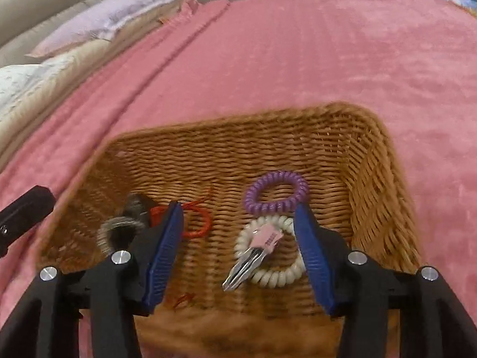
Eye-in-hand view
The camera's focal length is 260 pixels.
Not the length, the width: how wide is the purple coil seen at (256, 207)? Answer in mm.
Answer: 52mm
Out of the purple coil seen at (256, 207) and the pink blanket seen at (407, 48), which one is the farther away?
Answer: The pink blanket
